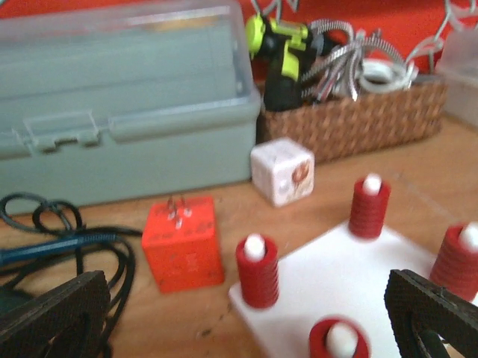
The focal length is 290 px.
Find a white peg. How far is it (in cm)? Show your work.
Location: (255, 246)
Opposite edges: (254, 234), (254, 261)
Size in pixels = 261 - 234 = 27 px
True size ~ 1.8 cm
Depth = focal length * true size / size in pixels = 290 * 1.8 / 27 = 19.3 cm
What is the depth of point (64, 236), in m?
0.29
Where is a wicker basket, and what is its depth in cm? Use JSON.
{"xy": [358, 119], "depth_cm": 38.3}
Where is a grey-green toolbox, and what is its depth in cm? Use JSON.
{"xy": [127, 89], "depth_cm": 30.7}
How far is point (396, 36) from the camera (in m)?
0.53
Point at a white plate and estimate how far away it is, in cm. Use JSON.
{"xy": [336, 279], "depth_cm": 23.6}
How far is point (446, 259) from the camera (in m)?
0.20
